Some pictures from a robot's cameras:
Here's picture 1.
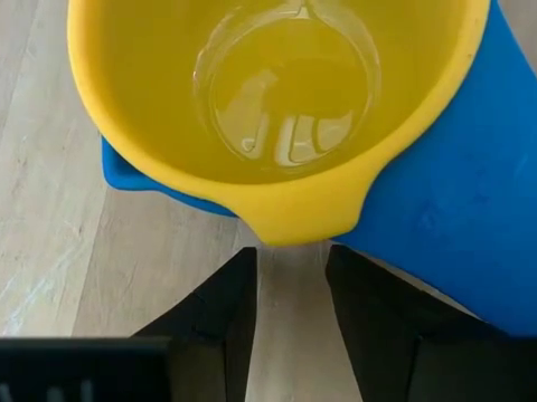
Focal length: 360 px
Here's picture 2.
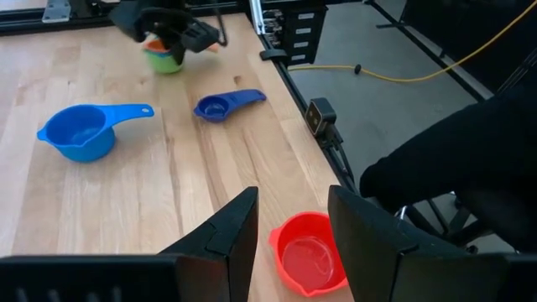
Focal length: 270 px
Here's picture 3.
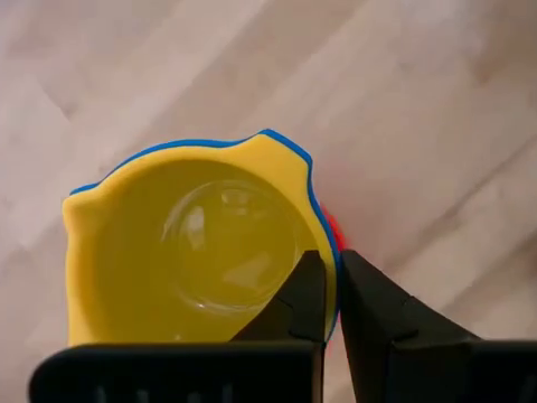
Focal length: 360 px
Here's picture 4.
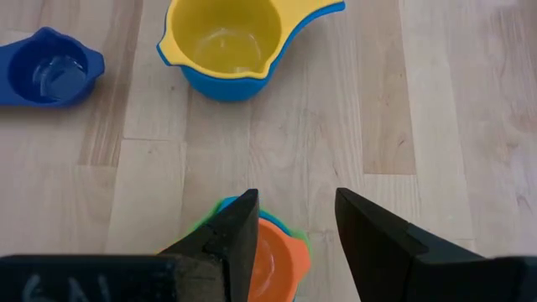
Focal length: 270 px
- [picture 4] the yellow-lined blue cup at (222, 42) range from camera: 0.217 meters
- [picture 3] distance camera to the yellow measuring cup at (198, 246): 0.133 meters
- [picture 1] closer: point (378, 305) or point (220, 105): point (378, 305)
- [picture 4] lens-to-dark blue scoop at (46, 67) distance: 0.190 meters
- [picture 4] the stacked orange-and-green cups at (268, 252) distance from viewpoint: 0.154 meters
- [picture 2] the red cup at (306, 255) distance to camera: 0.329 meters
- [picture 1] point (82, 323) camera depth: 0.108 meters
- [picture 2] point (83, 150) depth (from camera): 0.363 meters
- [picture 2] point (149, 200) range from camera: 0.362 meters
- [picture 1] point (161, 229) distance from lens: 0.107 meters
